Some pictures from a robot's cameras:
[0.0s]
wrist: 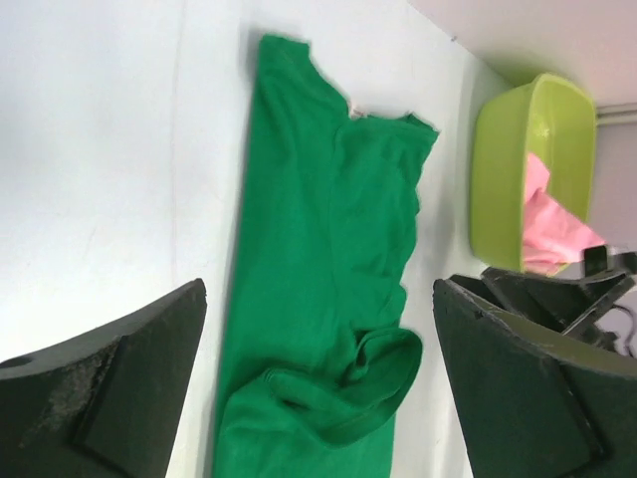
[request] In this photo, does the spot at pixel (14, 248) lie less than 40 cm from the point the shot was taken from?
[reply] Yes
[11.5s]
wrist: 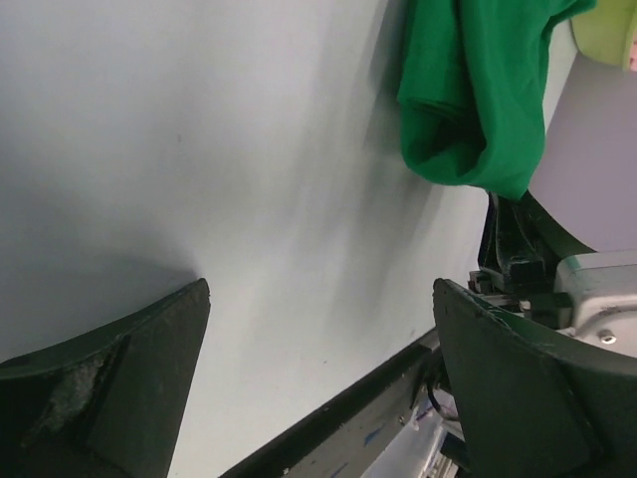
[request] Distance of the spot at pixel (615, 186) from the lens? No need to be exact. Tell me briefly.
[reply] About 70 cm from the camera.
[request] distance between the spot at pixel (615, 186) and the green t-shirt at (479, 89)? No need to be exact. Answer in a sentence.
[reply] It comes to 69 cm.
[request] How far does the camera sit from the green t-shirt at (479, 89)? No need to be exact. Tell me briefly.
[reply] Somewhere near 19 cm.
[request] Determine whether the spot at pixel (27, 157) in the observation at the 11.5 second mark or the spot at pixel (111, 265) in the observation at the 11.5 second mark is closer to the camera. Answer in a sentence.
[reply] The spot at pixel (27, 157) in the observation at the 11.5 second mark is the nearer one.
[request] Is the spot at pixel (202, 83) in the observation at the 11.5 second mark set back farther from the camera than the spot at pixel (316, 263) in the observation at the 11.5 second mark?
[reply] No
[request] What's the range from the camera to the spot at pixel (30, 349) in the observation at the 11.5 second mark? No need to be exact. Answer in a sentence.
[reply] I'd say 11 cm.
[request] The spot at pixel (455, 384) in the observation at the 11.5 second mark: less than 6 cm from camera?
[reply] No
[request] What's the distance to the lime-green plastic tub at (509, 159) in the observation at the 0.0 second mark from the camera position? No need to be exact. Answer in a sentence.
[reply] That's 47 cm.
